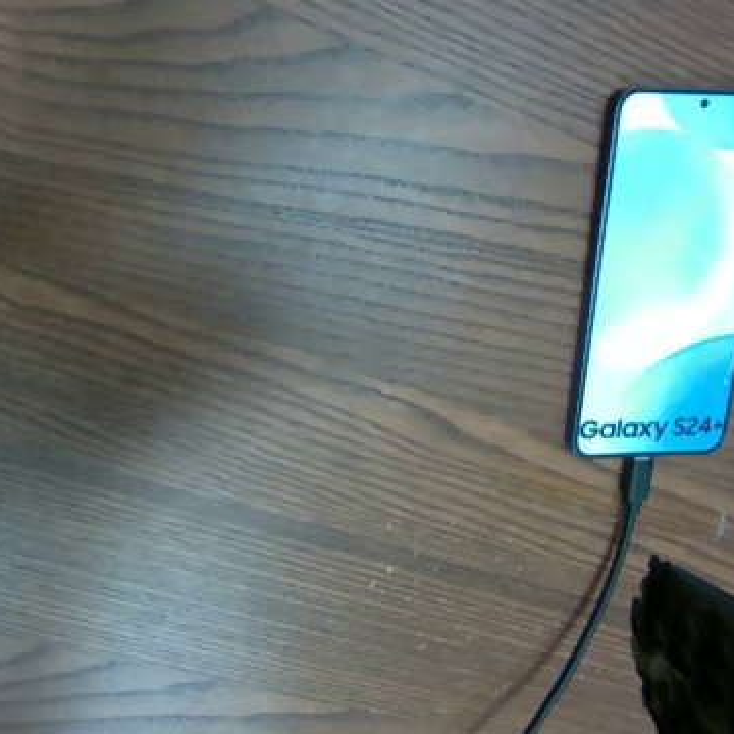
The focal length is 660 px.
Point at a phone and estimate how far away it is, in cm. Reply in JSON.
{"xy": [688, 172], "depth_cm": 27.2}
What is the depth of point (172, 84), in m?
0.247
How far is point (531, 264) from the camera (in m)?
0.282
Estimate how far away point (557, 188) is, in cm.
27.6
